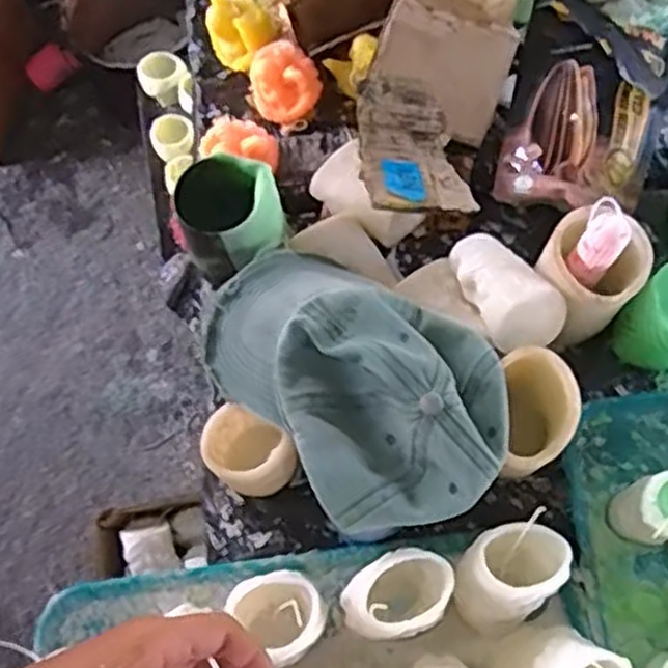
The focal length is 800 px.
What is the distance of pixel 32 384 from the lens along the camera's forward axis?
1.417 meters

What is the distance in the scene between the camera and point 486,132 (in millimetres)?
787

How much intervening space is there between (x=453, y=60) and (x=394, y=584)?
0.468 m

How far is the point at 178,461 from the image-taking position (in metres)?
1.364

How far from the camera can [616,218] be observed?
0.606 metres

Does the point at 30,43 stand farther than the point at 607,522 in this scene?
Yes

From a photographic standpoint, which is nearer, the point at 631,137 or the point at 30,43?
the point at 631,137

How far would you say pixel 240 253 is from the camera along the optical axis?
2.217 ft

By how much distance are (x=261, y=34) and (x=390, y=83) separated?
0.525 feet

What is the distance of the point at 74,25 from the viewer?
1.549 meters

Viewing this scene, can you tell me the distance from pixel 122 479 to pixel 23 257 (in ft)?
1.491

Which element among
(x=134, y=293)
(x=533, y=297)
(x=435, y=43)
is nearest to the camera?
(x=533, y=297)

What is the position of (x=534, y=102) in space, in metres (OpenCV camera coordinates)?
(0.187, -0.214, 0.755)

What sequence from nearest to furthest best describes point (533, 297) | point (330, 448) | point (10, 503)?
point (330, 448), point (533, 297), point (10, 503)

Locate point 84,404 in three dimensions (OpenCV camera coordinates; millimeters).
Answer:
(-435, 124, 1406)

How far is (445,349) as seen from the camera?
623 mm

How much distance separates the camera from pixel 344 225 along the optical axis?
0.704 metres

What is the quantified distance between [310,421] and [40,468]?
0.932m

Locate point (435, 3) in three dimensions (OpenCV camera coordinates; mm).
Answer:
(91, -293, 733)

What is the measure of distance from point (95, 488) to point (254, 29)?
85.2 centimetres

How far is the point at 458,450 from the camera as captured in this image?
556 mm

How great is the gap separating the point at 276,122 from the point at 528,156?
24.5 centimetres
